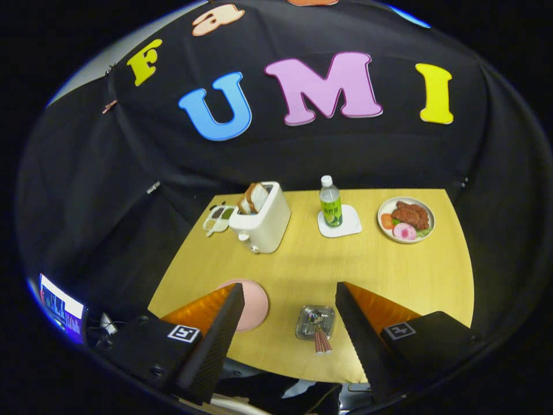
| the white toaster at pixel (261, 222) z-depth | 21.0 in. |
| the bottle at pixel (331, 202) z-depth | 20.2 in. |
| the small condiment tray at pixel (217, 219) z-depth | 33.5 in. |
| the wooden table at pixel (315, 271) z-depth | 20.1 in. |
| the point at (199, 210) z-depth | 46.8 in. |
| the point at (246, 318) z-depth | 17.8 in. |
